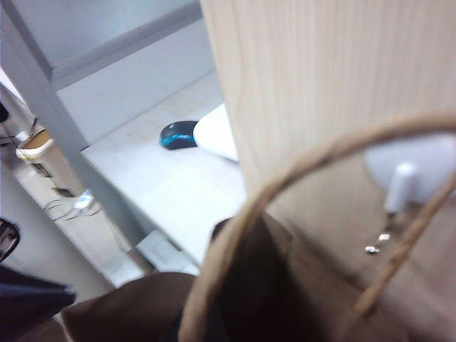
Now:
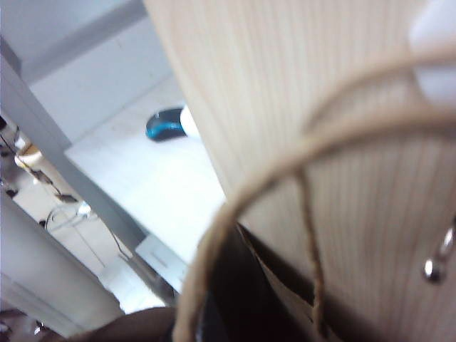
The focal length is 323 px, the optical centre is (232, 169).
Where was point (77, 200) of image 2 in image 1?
[73, 195]
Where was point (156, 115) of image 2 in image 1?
[171, 125]
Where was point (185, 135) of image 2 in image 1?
[196, 146]
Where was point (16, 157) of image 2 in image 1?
[17, 149]
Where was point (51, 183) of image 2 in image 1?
[50, 177]
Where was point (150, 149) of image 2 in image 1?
[162, 156]
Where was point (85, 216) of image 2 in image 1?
[81, 211]
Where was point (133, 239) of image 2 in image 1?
[135, 236]
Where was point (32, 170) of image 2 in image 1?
[32, 163]
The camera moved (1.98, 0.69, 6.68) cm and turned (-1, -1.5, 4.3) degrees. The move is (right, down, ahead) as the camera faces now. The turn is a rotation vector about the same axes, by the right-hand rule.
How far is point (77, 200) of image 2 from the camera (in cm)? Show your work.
Match in image 1: (73, 195)
Lens distortion: small
Corrected for the turn = (73, 195) rotated by (1, 1.5, -4.3) degrees = (86, 200)
Parallax in x = 86 − 77 = 9 px, too small to triangulate
Estimated depth ≈ 180.9 cm
